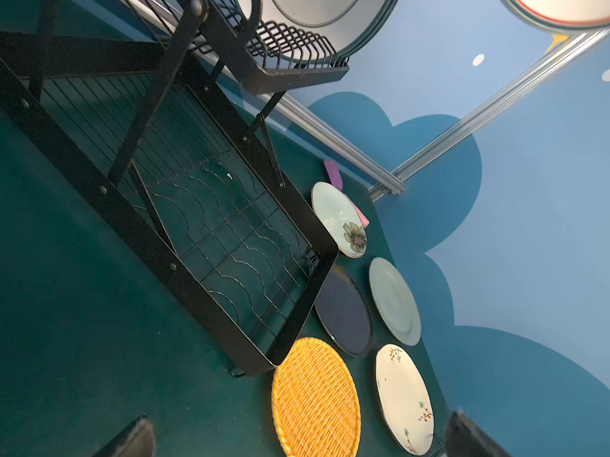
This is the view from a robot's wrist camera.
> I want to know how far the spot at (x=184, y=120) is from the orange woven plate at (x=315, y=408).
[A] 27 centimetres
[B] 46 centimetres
B
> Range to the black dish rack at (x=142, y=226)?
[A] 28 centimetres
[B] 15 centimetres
A
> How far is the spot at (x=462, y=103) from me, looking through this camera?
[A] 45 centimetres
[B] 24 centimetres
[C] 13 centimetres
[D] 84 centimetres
D
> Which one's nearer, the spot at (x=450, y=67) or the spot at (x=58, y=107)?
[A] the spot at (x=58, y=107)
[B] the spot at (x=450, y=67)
A
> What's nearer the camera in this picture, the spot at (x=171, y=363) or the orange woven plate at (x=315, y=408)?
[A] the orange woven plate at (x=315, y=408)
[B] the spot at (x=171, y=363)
B
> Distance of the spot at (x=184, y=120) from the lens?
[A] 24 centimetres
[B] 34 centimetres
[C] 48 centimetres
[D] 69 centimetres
C
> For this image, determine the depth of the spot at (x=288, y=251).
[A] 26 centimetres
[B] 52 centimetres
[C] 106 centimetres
B
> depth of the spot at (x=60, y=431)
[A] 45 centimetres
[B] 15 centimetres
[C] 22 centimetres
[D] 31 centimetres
C
